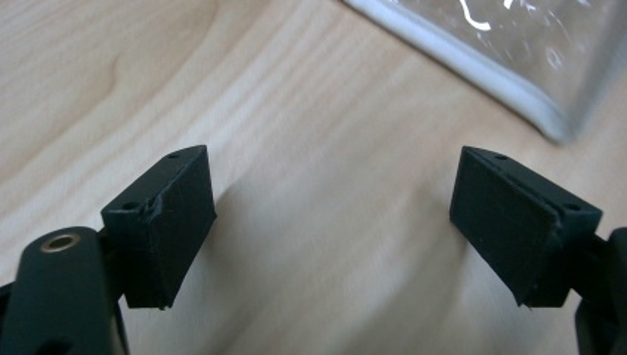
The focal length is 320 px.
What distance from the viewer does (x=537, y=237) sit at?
2.71 inches

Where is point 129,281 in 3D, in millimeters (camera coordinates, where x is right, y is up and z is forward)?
(-40, -23, 69)

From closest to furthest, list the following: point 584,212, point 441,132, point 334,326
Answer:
1. point 584,212
2. point 334,326
3. point 441,132

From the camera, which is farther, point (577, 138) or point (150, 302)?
point (577, 138)

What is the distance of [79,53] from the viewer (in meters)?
0.129

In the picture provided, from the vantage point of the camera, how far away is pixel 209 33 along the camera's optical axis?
13.5 centimetres

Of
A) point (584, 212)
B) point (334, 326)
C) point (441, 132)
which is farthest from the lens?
point (441, 132)

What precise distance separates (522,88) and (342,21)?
0.254ft

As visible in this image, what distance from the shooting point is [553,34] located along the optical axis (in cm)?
13.8

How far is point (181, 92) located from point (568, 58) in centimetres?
16.0

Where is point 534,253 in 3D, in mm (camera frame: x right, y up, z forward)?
(49, -17, 70)

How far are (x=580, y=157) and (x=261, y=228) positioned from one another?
0.121 m

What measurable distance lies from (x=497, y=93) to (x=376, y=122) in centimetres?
4.9

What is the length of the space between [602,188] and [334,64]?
0.109 meters

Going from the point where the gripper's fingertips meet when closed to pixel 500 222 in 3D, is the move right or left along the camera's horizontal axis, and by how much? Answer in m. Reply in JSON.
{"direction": "right", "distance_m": 0.042}

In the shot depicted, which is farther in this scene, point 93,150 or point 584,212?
point 93,150

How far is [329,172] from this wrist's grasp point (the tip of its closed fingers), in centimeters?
0.7

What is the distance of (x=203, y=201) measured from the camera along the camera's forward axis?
9.1 cm

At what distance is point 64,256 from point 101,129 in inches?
2.88

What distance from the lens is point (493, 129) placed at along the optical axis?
0.123m

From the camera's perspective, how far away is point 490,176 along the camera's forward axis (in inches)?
3.24

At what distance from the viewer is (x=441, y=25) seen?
0.446 feet

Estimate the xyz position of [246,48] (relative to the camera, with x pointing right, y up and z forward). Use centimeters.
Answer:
(-2.8, 5.4, 13.3)

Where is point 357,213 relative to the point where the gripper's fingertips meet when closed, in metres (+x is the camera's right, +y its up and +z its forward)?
(0.010, -0.017, 0.002)

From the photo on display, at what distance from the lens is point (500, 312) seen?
0.099 m

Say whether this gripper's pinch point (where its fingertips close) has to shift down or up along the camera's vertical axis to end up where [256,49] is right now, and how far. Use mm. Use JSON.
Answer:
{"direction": "up", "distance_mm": 49}

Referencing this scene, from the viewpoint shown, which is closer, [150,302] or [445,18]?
[150,302]
